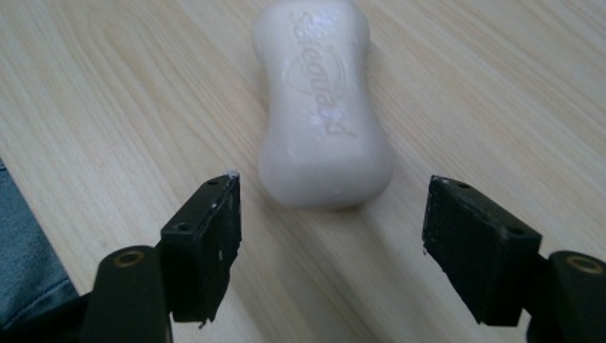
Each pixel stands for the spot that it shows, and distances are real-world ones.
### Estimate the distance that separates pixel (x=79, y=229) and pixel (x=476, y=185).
About 17.3 cm.

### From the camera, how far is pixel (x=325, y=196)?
That's 11.3 cm.

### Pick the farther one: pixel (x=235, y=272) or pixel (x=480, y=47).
Pixel (x=480, y=47) is the more distant one.

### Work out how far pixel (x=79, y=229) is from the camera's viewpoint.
It's 12.8 cm away.

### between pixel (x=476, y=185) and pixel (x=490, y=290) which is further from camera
It would be pixel (x=476, y=185).

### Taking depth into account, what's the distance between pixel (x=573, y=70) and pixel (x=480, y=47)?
I get 4.8 cm.

